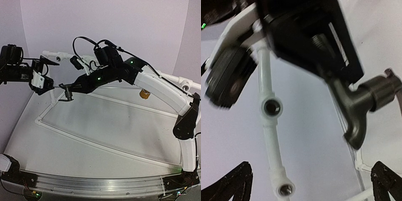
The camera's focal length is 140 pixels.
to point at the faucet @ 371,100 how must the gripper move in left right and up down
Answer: 4.6 centimeters to the right, 3.8 centimeters up
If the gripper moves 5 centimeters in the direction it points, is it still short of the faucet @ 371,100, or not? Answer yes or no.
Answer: no
